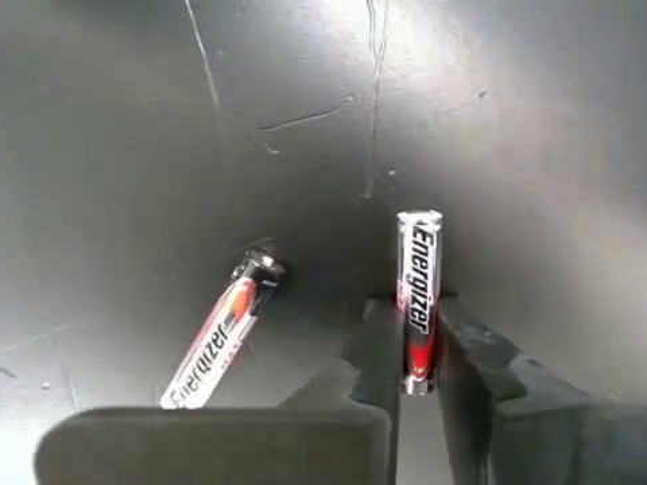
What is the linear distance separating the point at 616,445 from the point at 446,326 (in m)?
0.051

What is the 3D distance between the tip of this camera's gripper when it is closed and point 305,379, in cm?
3.0

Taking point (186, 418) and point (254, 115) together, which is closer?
point (186, 418)

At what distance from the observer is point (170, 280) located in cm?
10.8

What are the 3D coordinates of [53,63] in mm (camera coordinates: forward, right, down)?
(100, -58, -39)

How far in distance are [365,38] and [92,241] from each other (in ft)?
0.257

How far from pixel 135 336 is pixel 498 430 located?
0.088 m

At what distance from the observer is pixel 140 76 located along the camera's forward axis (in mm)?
99

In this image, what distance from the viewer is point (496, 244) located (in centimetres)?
10.0

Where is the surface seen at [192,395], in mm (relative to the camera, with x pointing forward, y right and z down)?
(107, -31, 36)

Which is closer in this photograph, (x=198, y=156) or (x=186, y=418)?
(x=186, y=418)

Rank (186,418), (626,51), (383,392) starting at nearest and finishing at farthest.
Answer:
(186,418), (383,392), (626,51)

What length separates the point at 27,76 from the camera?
0.101 metres

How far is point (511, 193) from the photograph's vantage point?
0.097 m

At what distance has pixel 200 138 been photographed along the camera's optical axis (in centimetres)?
10.1

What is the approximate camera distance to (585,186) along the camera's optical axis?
96 mm

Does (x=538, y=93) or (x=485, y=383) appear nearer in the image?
(x=485, y=383)

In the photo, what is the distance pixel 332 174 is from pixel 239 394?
0.060 m

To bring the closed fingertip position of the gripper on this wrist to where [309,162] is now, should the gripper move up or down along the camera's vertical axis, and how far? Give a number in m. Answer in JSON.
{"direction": "up", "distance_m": 0.037}

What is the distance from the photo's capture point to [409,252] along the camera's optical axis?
0.097m

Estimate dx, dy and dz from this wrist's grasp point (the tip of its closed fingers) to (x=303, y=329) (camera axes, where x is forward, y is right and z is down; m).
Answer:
(0.001, -0.026, 0.002)

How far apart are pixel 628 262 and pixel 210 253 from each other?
100 millimetres

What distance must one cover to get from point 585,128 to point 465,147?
0.027 m

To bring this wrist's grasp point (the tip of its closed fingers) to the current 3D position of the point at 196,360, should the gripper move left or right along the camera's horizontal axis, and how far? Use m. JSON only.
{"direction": "left", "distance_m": 0.051}

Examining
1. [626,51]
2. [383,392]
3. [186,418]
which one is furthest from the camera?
[626,51]

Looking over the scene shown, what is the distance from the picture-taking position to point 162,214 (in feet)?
0.345

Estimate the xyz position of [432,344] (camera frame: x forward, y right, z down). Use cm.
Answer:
(9.8, 2.5, 2.3)
